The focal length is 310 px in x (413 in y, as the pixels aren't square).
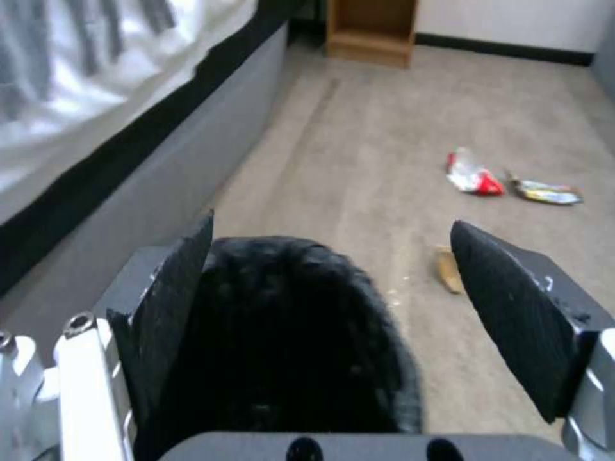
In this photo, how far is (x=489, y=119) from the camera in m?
1.151

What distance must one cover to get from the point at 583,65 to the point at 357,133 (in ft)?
4.184

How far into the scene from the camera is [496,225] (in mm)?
794

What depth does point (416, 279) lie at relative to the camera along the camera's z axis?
2.232 ft

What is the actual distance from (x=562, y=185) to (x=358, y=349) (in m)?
0.922

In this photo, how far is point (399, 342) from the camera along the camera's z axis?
0.894 feet

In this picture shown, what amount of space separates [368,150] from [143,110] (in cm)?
67.4

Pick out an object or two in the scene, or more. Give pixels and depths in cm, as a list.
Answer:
- bin (287,332): 37.4 cm

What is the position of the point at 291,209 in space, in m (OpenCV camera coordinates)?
(-0.040, -0.039, 0.816)

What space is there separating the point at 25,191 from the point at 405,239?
0.691 m

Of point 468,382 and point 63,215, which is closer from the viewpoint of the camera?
point 63,215

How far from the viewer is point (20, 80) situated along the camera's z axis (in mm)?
314

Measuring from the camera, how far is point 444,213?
81.9 cm

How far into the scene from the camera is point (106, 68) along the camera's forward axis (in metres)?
0.414

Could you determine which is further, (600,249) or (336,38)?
(336,38)

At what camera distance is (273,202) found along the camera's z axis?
834 millimetres

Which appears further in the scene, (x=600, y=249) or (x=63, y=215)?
(x=600, y=249)

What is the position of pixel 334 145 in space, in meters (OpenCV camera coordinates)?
(0.086, -0.204, 1.014)
